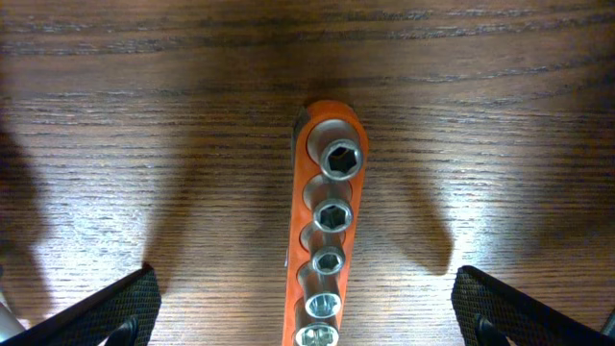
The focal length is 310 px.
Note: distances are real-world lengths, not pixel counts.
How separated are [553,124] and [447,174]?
29 millimetres

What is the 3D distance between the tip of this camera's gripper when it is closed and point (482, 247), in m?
0.06

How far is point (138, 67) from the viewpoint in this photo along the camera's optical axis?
0.07 meters

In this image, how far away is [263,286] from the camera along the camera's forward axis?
100mm

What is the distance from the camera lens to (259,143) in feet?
0.26

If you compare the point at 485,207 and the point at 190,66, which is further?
the point at 485,207

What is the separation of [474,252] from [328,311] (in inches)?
2.06

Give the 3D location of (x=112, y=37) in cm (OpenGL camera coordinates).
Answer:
(-4.3, 3.0, -6.7)

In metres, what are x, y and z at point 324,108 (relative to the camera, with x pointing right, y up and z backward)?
(0.003, 0.015, -0.069)

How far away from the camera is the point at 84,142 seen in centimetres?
7.7

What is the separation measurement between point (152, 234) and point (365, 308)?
72 millimetres

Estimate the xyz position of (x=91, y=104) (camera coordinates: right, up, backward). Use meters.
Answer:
(-0.051, 0.016, -0.073)

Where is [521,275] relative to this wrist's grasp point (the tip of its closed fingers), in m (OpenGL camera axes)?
(0.072, 0.000, -0.008)

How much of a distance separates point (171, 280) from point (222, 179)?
0.04 meters

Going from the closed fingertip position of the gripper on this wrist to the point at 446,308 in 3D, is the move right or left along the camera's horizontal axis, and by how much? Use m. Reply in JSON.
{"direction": "right", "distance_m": 0.049}

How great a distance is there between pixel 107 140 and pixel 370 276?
0.277ft

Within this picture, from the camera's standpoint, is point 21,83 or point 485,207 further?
point 485,207

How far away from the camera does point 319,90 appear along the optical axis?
0.07m

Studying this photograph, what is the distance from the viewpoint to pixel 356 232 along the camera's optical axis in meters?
0.09

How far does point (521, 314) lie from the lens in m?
0.07

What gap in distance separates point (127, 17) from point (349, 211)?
0.06m

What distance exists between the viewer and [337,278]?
0.270 feet

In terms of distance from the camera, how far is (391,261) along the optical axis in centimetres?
9.8
